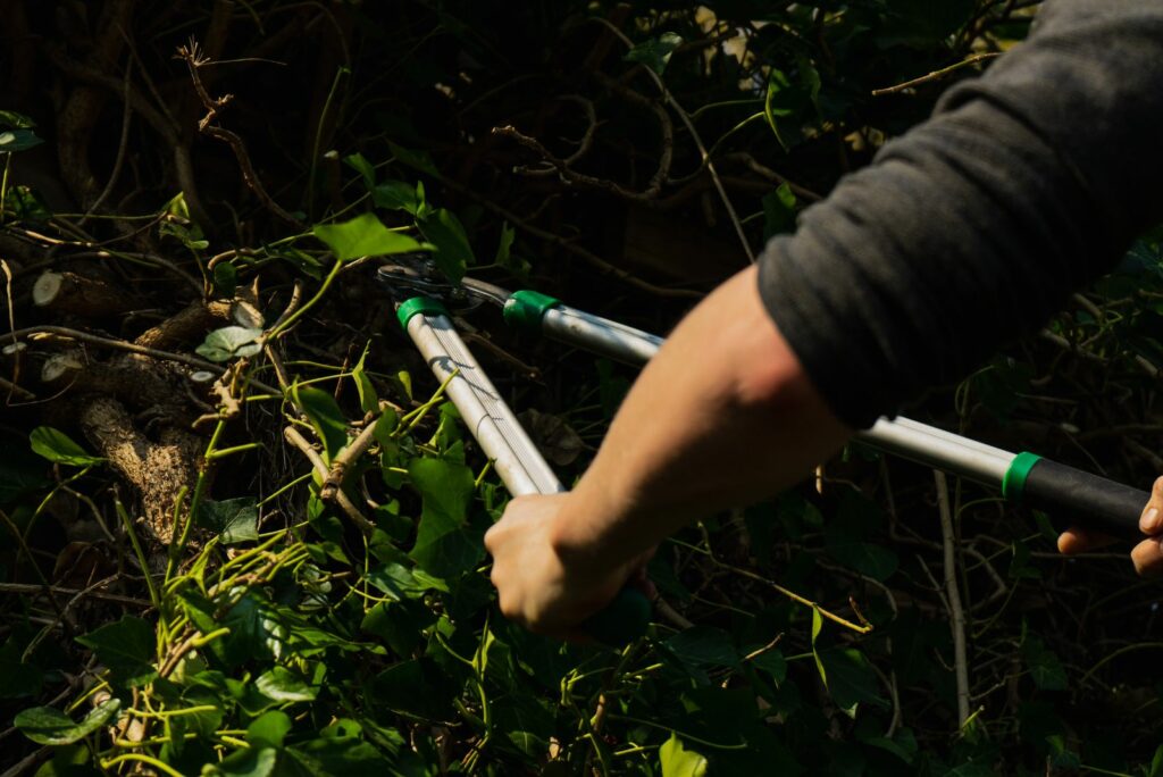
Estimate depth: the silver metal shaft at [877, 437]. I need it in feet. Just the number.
4.4
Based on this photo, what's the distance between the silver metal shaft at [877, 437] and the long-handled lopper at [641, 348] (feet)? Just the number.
0.6
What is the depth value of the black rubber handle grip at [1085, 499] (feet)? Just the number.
4.2
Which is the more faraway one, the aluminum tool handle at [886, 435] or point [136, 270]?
point [136, 270]
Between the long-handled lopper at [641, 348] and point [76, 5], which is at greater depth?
point [76, 5]
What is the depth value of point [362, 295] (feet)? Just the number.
5.4
